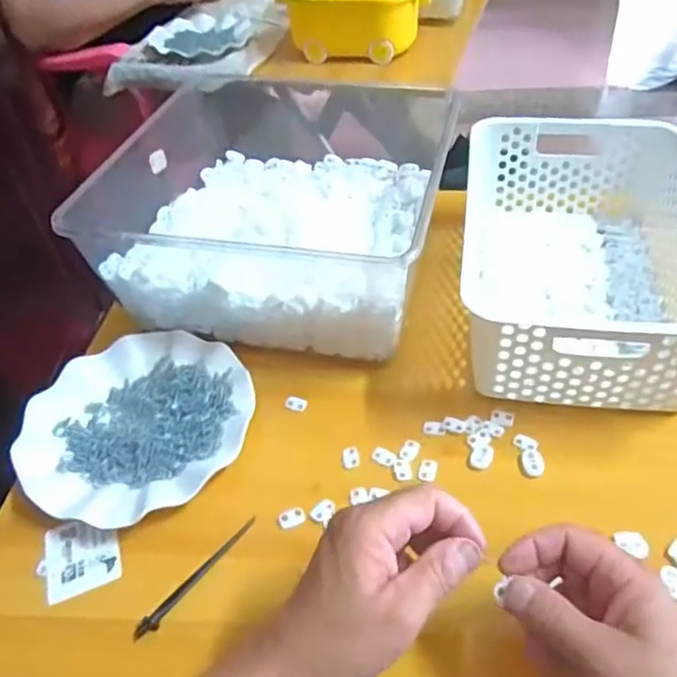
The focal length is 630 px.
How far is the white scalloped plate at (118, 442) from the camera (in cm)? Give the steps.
Edges: (19, 430), (247, 430)
Real size across the view ≈ 18.8 cm
Size in the image = 247 - 19 = 228 px
Distance = focal length · real size / size in the image = 630 · 18.8 / 228 = 51.9 cm
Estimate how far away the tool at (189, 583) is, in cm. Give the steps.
Edges: (255, 519), (134, 639)
Real size across the view ≈ 11.7 cm
Size in the image = √((255 - 134)² + (639 - 519)²) = 170 px
Distance = focal length · real size / size in the image = 630 · 11.7 / 170 = 43.4 cm
